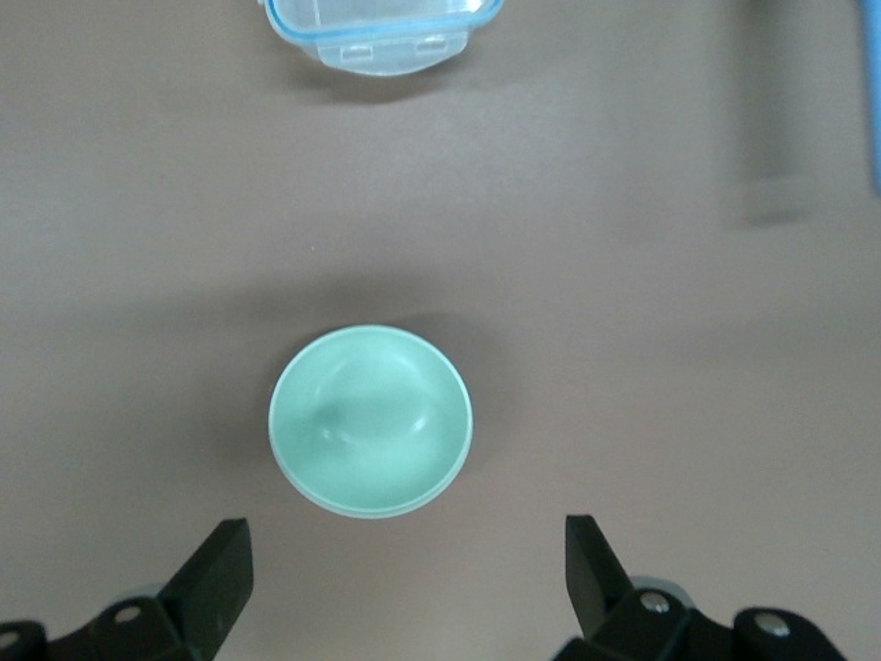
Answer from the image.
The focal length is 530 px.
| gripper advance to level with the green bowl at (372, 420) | 9.0 inches |
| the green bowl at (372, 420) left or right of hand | Left |
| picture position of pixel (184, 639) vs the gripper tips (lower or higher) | Lower |
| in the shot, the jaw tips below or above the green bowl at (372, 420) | Below |
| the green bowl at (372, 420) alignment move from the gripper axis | 1.6 inches to the left; 1.2 inches down |
